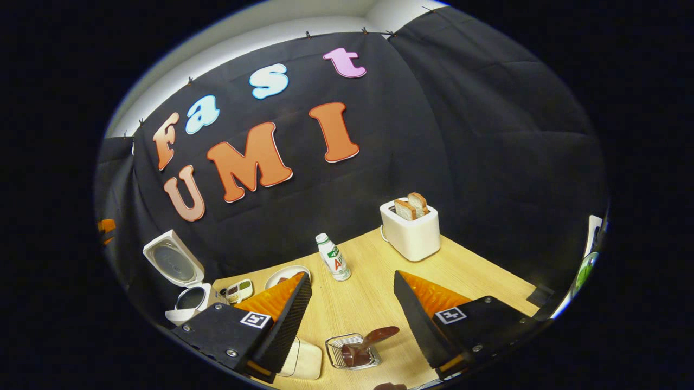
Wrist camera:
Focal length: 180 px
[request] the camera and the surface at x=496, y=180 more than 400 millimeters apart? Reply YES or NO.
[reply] YES.
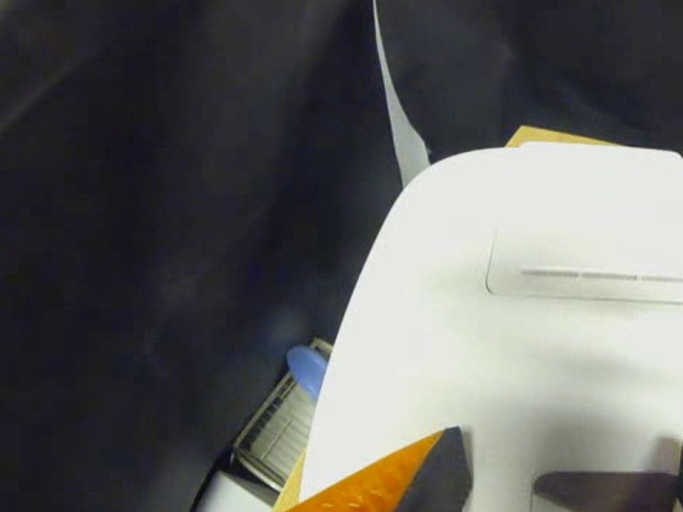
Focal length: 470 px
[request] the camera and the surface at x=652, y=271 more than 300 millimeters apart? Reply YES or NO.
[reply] NO.
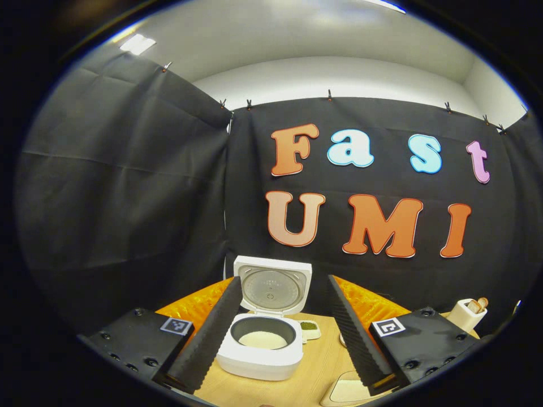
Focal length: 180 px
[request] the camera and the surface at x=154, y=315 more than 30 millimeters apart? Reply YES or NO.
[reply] YES.
